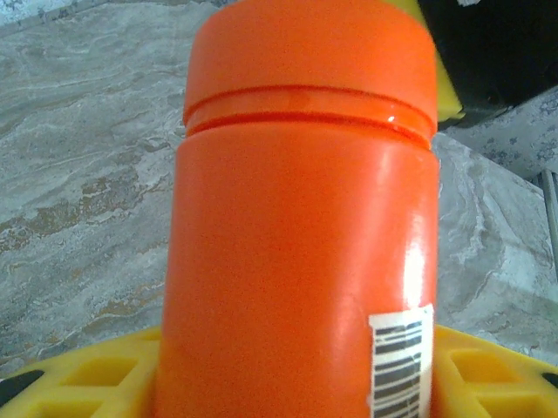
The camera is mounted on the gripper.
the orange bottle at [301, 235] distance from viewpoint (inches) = 2.0
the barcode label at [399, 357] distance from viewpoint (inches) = 2.1
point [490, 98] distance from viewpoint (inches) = 5.0
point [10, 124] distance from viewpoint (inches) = 12.2
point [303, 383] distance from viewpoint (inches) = 1.9
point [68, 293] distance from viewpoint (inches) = 9.6
